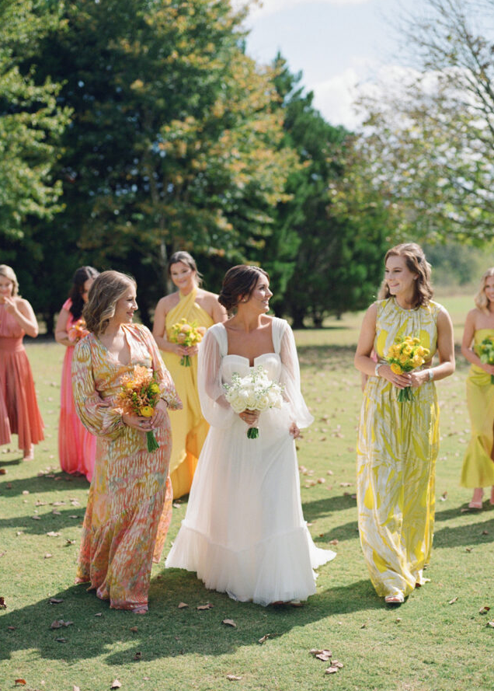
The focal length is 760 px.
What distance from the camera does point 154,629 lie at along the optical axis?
18.5 feet

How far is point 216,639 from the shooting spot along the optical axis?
17.9 feet

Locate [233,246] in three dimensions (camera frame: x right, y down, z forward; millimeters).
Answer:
(-621, -4523, 34964)

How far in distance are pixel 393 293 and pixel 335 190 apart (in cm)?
2385

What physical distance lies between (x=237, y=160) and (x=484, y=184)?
1024 centimetres

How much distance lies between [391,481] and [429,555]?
2.63ft

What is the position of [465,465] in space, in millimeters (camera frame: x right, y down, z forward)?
(2586, 1415, 8942)

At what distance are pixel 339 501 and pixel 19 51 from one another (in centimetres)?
2463

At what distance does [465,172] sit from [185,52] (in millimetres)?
12302

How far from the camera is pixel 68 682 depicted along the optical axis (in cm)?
483

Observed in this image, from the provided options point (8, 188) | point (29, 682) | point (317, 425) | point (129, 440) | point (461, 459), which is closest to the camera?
point (29, 682)

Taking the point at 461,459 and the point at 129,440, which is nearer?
the point at 129,440

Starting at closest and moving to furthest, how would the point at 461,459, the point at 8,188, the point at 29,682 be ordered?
1. the point at 29,682
2. the point at 461,459
3. the point at 8,188

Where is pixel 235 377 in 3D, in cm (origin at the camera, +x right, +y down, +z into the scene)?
(-9, 25, 599)

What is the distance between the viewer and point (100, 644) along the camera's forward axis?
5.37 m

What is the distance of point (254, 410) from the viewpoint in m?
6.03

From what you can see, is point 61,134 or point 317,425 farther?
point 61,134

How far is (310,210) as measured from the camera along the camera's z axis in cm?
4107

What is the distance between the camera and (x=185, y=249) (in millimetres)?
31400

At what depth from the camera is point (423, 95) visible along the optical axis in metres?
25.9

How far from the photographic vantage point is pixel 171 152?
3035cm

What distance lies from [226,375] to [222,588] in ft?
5.90

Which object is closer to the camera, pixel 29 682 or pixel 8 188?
pixel 29 682
